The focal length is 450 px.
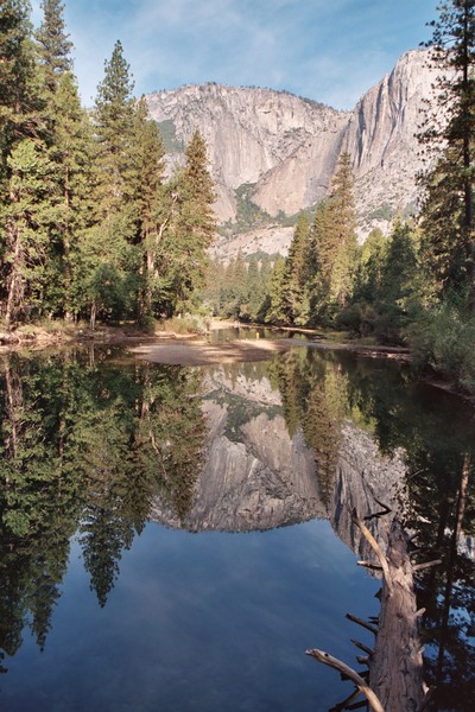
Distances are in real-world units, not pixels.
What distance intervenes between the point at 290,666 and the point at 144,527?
2.83 metres

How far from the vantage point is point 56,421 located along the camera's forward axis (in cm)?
998

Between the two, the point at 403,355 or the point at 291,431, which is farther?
the point at 403,355

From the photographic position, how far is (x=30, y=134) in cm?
2553

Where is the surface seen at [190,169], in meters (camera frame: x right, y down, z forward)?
(-4.71, -18.79, 45.03)

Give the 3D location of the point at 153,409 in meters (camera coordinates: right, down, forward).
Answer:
(-2.23, 1.44, 11.95)

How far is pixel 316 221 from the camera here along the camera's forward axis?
226 feet

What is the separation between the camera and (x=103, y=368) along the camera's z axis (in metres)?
18.5

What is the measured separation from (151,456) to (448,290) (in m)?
18.8

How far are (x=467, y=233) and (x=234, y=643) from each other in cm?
1754

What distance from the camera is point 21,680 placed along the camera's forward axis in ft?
10.8

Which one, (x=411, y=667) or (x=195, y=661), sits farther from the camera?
(x=195, y=661)

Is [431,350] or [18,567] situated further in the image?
[431,350]

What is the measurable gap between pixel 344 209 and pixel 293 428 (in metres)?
58.7

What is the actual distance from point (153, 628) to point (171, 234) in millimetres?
38222

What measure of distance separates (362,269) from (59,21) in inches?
1490

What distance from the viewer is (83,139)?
99.9 ft

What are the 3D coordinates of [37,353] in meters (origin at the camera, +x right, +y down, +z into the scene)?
(-9.79, -0.15, 21.92)

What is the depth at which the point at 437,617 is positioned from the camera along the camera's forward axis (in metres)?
4.24

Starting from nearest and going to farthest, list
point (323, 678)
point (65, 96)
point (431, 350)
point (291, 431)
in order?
point (323, 678), point (291, 431), point (431, 350), point (65, 96)

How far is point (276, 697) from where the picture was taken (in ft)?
10.8

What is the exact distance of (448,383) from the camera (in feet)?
62.7

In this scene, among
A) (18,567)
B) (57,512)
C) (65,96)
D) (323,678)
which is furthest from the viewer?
(65,96)
